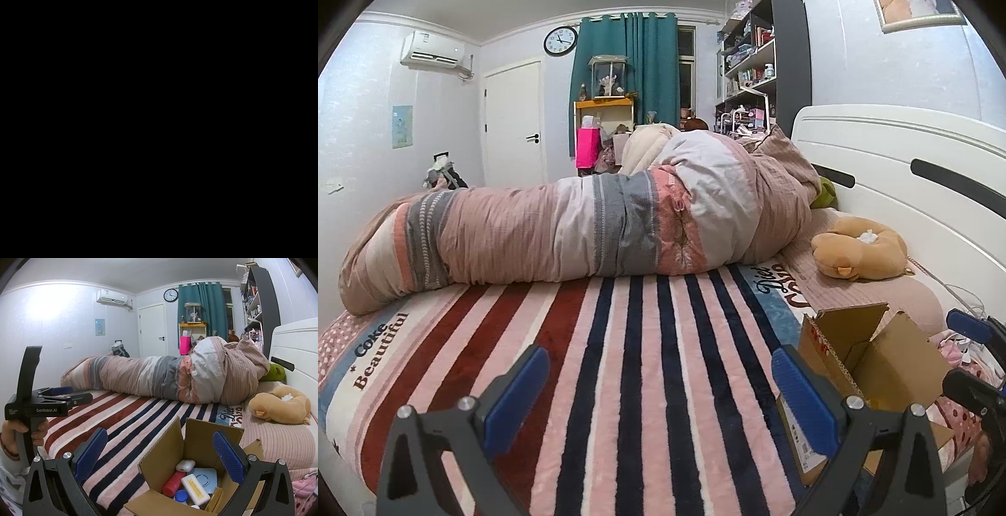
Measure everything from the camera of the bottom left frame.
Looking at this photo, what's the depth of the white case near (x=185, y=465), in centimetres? Looks like 26.4 cm.
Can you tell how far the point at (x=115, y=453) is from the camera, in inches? Close to 14.3 in.
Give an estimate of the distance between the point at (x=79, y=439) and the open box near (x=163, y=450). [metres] Best guess: 0.404 m.
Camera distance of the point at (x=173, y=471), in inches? 10.2 in from the camera.
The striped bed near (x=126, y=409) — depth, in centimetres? Depth: 65.8 cm.
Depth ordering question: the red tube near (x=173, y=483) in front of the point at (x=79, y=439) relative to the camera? Yes
